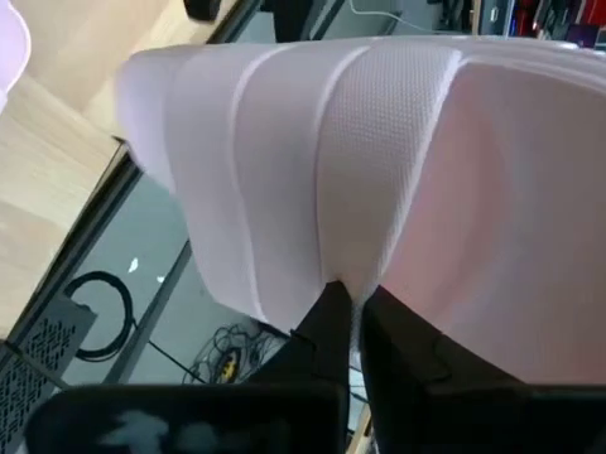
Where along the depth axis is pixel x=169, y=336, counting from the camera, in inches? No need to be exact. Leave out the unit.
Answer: 73
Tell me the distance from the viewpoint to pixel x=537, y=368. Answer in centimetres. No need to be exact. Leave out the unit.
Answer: 12
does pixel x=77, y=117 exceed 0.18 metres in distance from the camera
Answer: Yes.
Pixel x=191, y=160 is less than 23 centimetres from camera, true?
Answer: Yes.
